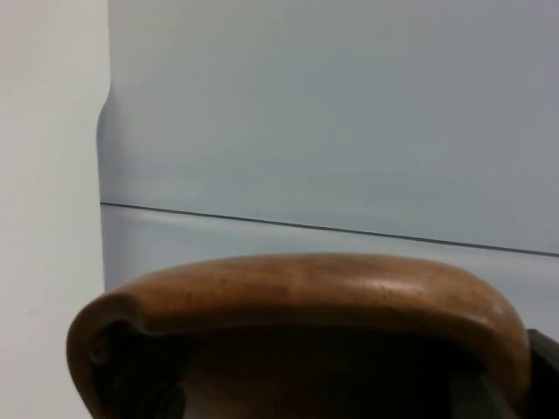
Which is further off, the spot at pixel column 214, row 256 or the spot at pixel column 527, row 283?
spot at pixel column 214, row 256

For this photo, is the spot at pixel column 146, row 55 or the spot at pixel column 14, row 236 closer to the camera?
spot at pixel column 14, row 236

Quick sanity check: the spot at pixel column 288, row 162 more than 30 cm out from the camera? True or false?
true

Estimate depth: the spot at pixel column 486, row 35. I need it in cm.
46

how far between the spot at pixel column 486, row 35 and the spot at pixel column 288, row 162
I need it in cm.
21

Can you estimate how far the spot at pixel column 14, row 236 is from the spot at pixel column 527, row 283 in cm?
46

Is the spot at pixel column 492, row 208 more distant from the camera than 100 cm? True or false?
false

